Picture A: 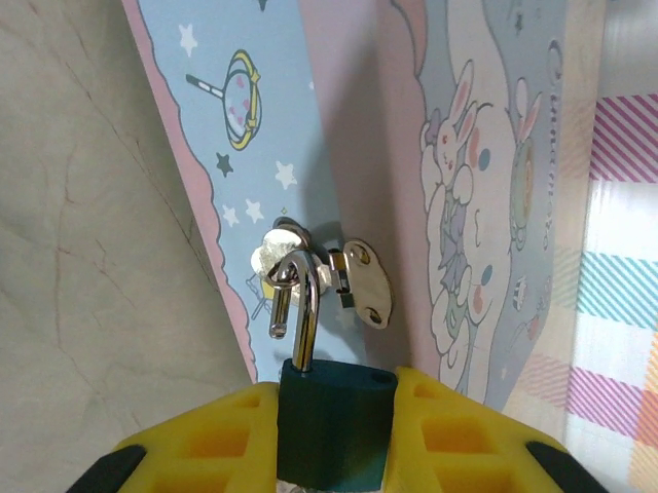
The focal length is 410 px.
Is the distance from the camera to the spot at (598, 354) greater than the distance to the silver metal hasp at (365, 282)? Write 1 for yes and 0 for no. 1
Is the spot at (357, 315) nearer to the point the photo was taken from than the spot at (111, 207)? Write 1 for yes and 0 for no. 1
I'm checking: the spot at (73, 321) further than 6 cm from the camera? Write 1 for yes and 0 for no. 1
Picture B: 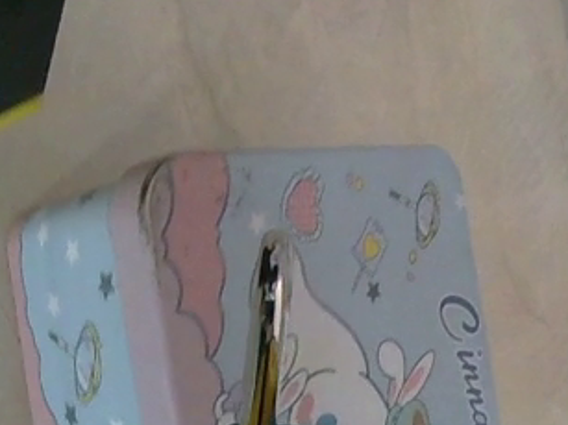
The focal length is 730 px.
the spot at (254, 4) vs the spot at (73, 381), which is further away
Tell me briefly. Farther: the spot at (254, 4)
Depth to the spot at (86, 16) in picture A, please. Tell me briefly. 11.1 cm.
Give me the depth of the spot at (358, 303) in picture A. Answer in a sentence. The spot at (358, 303) in picture A sits about 9.6 cm away.
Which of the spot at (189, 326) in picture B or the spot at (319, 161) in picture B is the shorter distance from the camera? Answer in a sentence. I'd say the spot at (189, 326) in picture B.
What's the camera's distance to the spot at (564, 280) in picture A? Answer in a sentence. I'd estimate 45.4 cm.
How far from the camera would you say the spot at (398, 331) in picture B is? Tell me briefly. About 21.1 cm from the camera.
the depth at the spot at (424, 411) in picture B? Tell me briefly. 21.4 cm from the camera.
